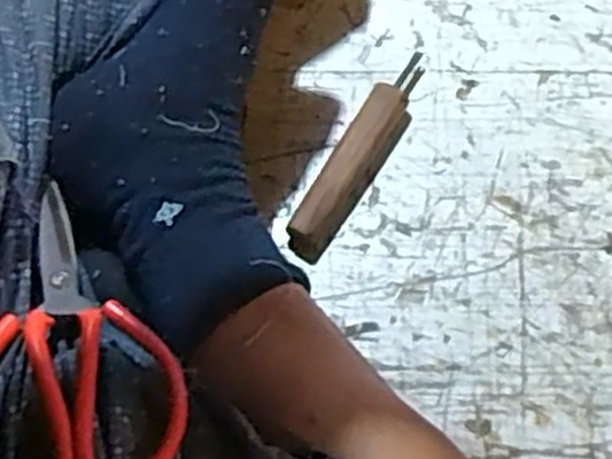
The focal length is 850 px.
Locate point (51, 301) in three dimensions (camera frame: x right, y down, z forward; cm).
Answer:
(-13.2, 3.6, 46.0)

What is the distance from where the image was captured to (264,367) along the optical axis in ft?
1.471

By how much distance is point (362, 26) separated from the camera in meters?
0.701

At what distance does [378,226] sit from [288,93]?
0.449ft

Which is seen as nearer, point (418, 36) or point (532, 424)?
point (532, 424)

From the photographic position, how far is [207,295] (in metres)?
0.490

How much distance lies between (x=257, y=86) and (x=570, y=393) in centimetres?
32.8

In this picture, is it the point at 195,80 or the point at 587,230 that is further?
the point at 587,230

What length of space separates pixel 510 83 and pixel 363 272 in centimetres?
20.5

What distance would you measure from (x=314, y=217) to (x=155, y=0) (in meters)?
0.184

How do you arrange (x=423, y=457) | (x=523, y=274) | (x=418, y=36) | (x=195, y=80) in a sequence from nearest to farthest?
1. (x=423, y=457)
2. (x=195, y=80)
3. (x=523, y=274)
4. (x=418, y=36)

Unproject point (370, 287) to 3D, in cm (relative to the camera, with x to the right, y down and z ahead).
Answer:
(4.6, 4.0, 60.2)

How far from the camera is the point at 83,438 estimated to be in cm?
41.4

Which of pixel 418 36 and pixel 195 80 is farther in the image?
pixel 418 36

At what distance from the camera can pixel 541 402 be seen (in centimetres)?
56.4

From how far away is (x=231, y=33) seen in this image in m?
0.546

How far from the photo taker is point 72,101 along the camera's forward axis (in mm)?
507

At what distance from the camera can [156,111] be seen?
1.689 ft

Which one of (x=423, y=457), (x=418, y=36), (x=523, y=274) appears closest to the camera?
(x=423, y=457)

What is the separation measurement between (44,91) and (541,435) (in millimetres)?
377

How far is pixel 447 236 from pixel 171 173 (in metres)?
0.214

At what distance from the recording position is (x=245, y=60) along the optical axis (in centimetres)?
54.8

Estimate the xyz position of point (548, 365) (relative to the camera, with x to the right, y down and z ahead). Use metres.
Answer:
(0.163, 0.091, 0.575)
